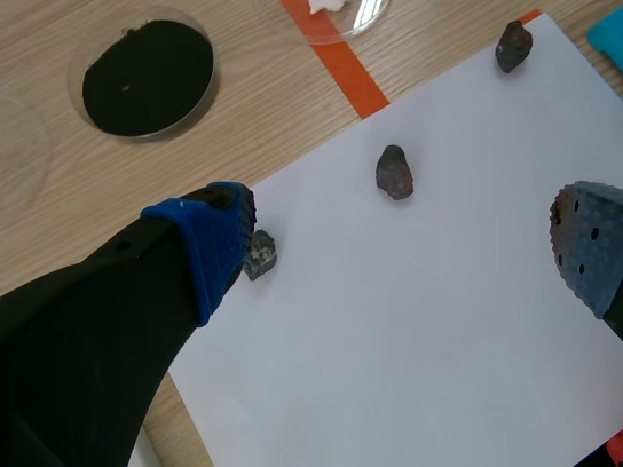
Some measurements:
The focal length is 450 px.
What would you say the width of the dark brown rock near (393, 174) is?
0.019 m

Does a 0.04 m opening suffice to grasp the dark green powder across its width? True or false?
false

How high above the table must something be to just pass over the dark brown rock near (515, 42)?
0.021 m

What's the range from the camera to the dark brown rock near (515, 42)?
0.256 m

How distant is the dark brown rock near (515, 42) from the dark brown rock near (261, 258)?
0.185 m

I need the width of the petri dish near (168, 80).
0.095 m

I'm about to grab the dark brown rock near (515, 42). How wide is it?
0.018 m

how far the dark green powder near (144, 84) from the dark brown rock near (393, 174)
0.164 m

